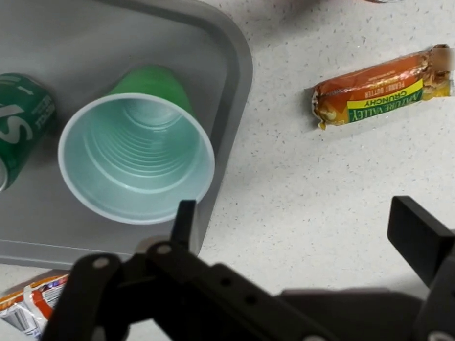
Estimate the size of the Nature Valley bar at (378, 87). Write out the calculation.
Real size ≈ 12.7 cm
Endpoints: (311, 106), (454, 67)
Size in pixels = √((454 − 311)² + (106 − 67)²) = 148 px
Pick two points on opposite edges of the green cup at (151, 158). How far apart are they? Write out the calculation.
Real size ≈ 9.2 cm
Endpoints: (58, 158), (214, 158)
Size in pixels = 214 − 58 = 156 px
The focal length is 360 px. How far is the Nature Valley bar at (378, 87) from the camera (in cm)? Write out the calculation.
Distance = focal length × real size ÷ size in pixels = 360 × 12.7 ÷ 148 = 30.9 cm
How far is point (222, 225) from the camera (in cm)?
41.1
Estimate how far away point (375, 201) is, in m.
0.414
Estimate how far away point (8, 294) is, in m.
0.438
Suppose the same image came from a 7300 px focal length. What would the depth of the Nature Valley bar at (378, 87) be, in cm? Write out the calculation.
Distance = focal length × real size ÷ size in pixels = 7300 × 12.7 ÷ 148 = 626.4 cm
